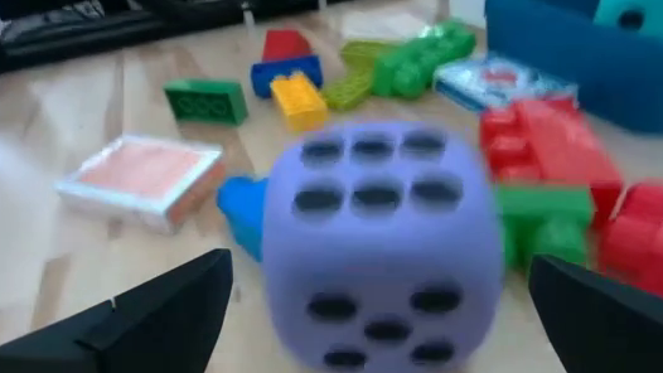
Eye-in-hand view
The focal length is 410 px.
Relative to the spot at pixel (231, 349), the spot at pixel (25, 47) is further back by 12.8 inches.
In this image, the depth of the purple die at (376, 247) is roughly 4.1 inches.
From the camera's viewpoint, the farther of the spot at pixel (325, 43) and the spot at pixel (23, 149) is the spot at pixel (325, 43).
The estimated depth of the spot at pixel (376, 24) from the camera is 20.2 inches.
Relative to the camera, the spot at pixel (479, 101) sits at a depth of 12.2 inches.
Taking depth into account, the spot at pixel (231, 349) and the purple die at (376, 247) are 4.5 inches apart.
